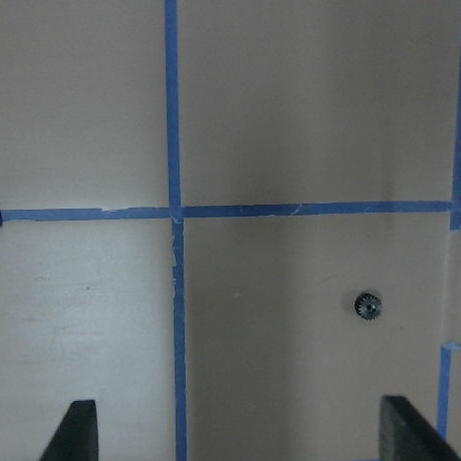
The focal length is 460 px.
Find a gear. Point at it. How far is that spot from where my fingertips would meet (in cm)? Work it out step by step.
Where the fingertips would meet: pixel (235, 407), depth ≈ 16.0 cm
Gear: pixel (368, 304), depth ≈ 40.6 cm
Forward = object depth - fingertip depth = 40.6 - 16.0 = 24.6 cm
Right of the fingertips ≈ 13.6 cm
Down from the fingertips ≈ -0.2 cm
Straight-line distance = √(forward² + right² + down²) = √(24.6² + 13.6² + (-0.2)²) = 28.1 cm
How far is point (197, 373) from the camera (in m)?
0.416
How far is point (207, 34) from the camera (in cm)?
37.6
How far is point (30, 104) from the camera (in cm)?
38.0
